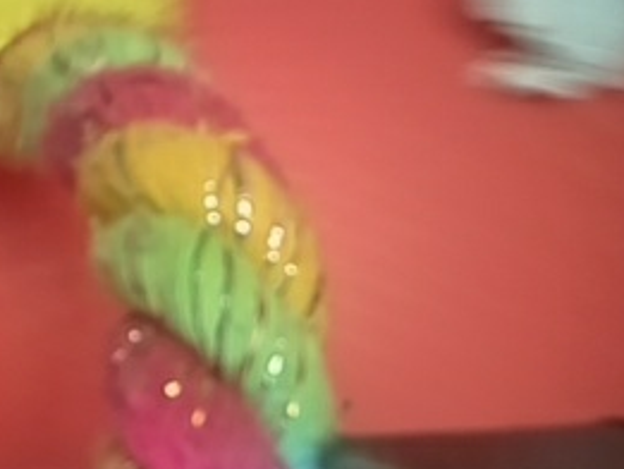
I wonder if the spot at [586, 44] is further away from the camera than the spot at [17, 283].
yes

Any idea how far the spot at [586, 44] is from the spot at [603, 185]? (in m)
0.027 m

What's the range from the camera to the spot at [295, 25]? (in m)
0.149 m

